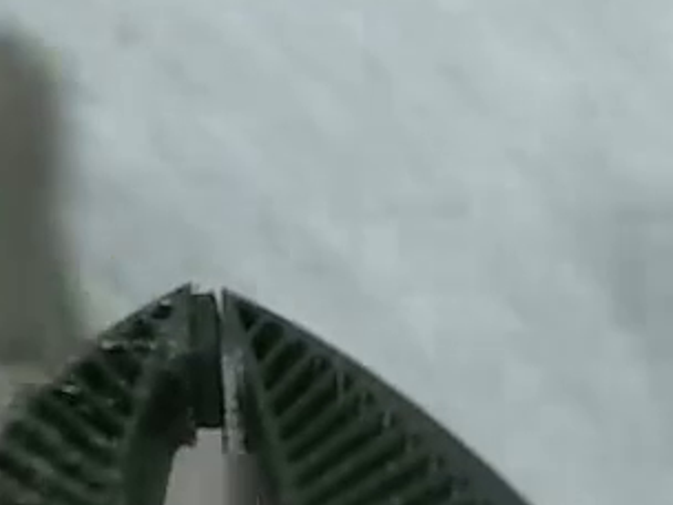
Of the spot at (463, 479) and the spot at (563, 397), which lies nearer to the camera? Tell me briefly. -> The spot at (463, 479).
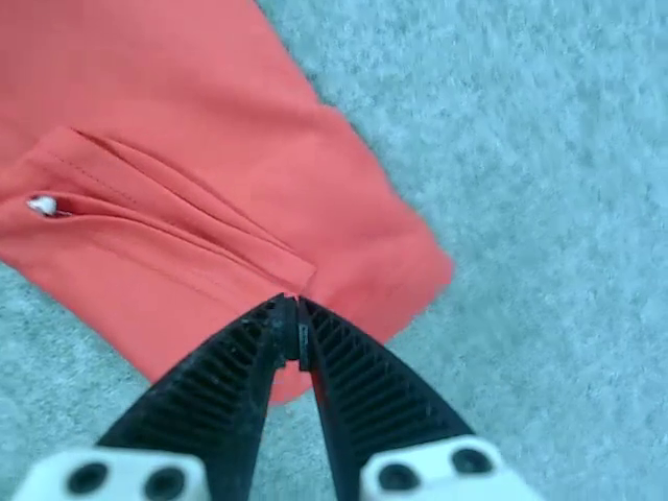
Of the red shirt seen at (176, 158) and the spot at (498, 312), which lies nearer to the camera? Tell me briefly. -> The red shirt seen at (176, 158).
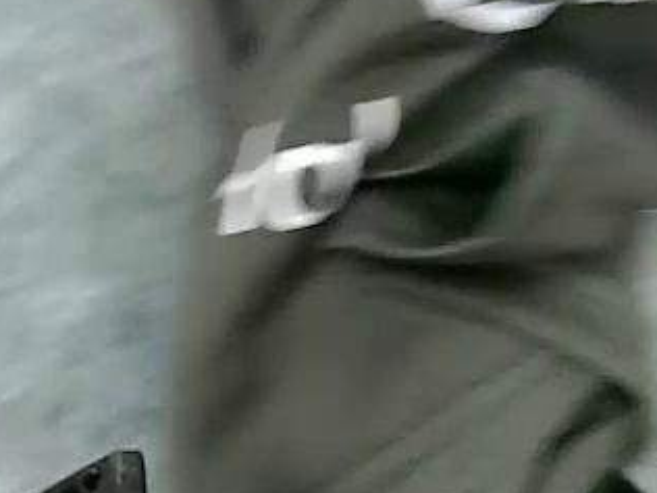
Of the spot at (71, 313) and the spot at (111, 483), which lies nearer to the camera? Tell me briefly. -> The spot at (111, 483).
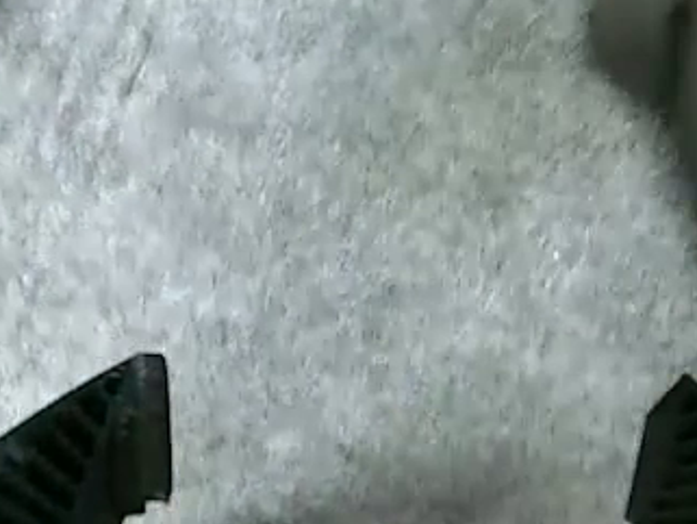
Of the spot at (672, 472) and the spot at (237, 396), which lies nearer to the camera? Tell me briefly. -> The spot at (672, 472).
